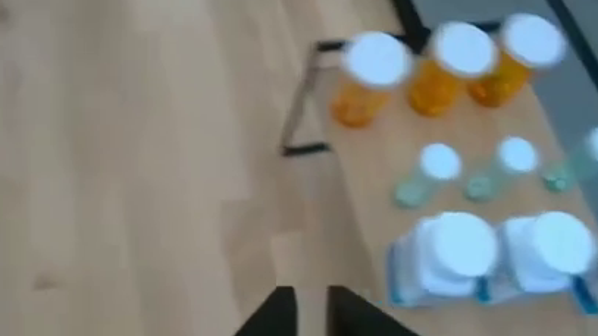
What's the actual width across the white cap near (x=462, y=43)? 5.0 cm
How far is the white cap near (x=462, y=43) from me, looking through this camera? 34.2 cm
